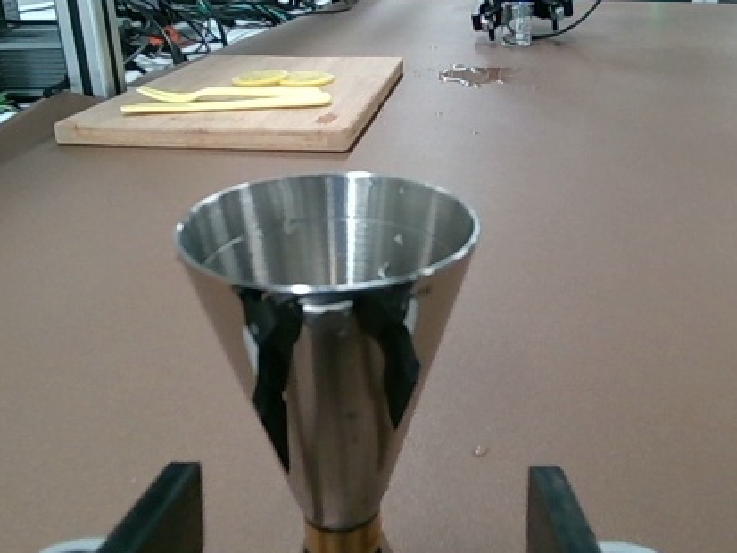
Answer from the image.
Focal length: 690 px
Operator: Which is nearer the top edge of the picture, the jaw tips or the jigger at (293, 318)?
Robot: the jigger at (293, 318)
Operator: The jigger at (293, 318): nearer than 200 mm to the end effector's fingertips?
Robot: yes
